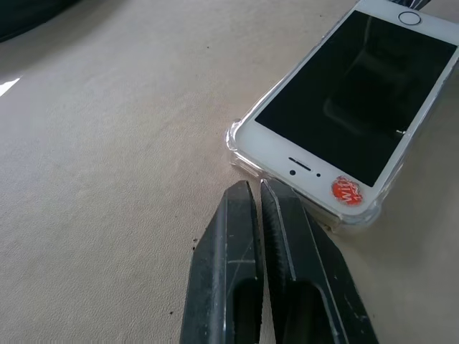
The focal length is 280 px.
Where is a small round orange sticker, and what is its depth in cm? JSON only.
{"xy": [346, 191], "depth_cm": 9.4}
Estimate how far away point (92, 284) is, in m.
0.090
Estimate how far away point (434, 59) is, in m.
0.132
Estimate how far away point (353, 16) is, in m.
0.154
